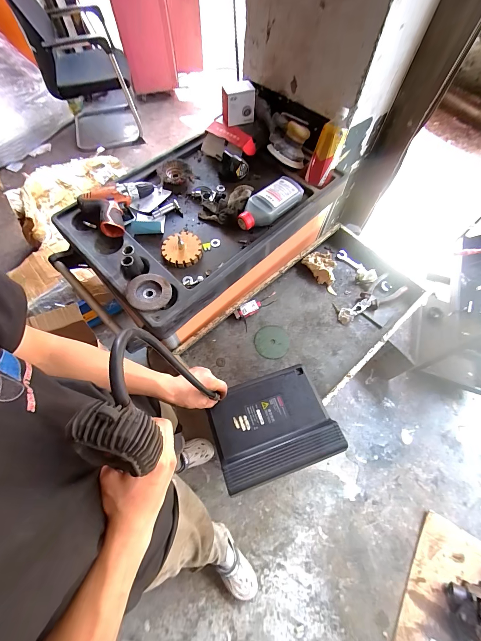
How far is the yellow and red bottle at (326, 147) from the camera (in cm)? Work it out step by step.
Edges: (345, 107), (313, 186)
Physical span: about 20.2 cm
Span in pixels = sqrt((345 - 313)^2 + (186 - 107)^2) = 85 px
Focal length: about 280 px
Depth = focal length * physical span / span in pixels = 280 * 20.2 / 85 = 66.5 cm
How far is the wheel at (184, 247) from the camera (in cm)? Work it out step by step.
Edges: (161, 249), (202, 249)
Physical span: about 9.5 cm
Span in pixels = 202 - 161 = 41 px
Depth = focal length * physical span / span in pixels = 280 * 9.5 / 41 = 64.9 cm
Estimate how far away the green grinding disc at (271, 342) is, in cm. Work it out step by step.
Edges: (253, 342), (289, 342)
Physical span: about 9.7 cm
Span in pixels = 289 - 253 = 36 px
Depth = focal length * physical span / span in pixels = 280 * 9.7 / 36 = 75.4 cm
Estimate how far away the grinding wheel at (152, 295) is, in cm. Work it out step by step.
Edges: (125, 292), (172, 292)
Physical span: about 9.8 cm
Span in pixels = 172 - 125 = 47 px
Depth = focal length * physical span / span in pixels = 280 * 9.8 / 47 = 58.4 cm
